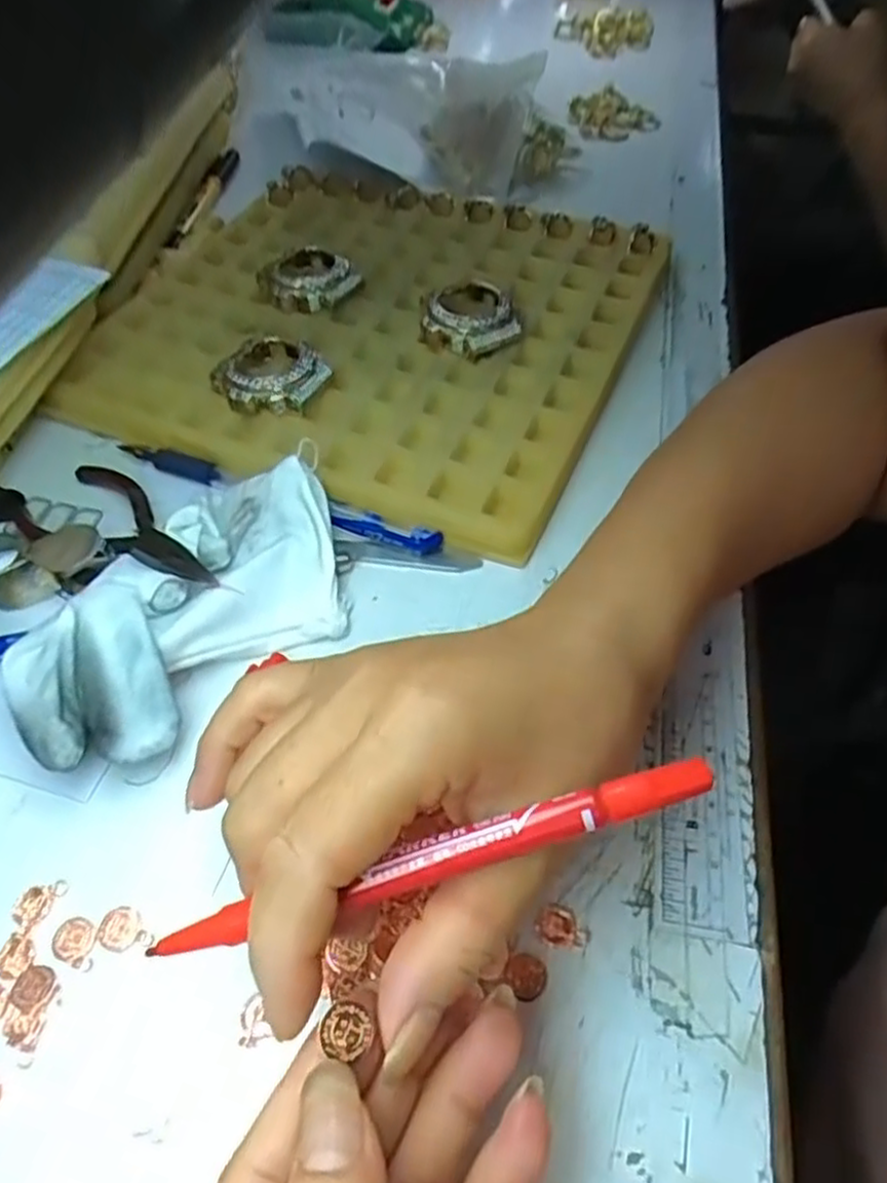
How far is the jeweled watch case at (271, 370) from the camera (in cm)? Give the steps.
Opposite edges: (210, 374), (333, 374)
Actual span ≈ 5.8 cm
Span in pixels = 333 − 210 = 123 px
Focal length ≈ 740 px
Distance from the camera = focal length × actual span ÷ span in pixels = 740 × 5.8 ÷ 123 = 34.9 cm
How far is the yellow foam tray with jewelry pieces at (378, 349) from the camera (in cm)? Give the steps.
Opposite edges: (158, 261), (605, 405)
Actual span ≈ 24.7 cm
Span in pixels = √((605 − 158)² + (405 − 261)²) = 470 px
Distance from the camera = focal length × actual span ÷ span in pixels = 740 × 24.7 ÷ 470 = 38.9 cm
